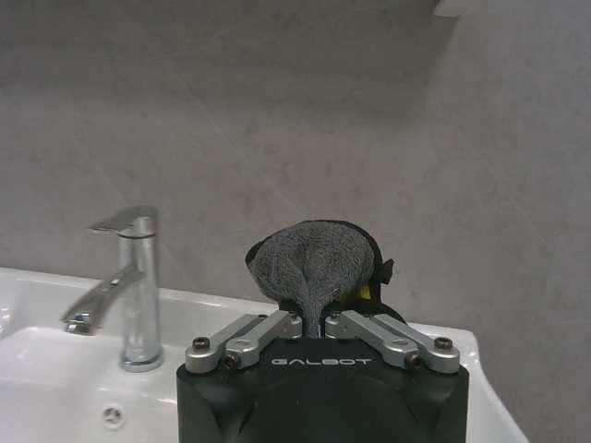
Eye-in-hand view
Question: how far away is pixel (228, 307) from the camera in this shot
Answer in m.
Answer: 0.464 m

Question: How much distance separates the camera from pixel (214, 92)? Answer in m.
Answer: 0.431 m

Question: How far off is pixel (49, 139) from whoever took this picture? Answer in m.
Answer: 0.459 m

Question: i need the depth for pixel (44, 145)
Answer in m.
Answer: 0.461 m

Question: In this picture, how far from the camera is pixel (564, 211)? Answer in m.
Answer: 0.427 m

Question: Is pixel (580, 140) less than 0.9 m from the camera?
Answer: yep

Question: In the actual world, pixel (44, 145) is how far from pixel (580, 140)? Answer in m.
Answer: 0.650 m

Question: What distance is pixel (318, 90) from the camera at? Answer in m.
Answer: 0.420 m

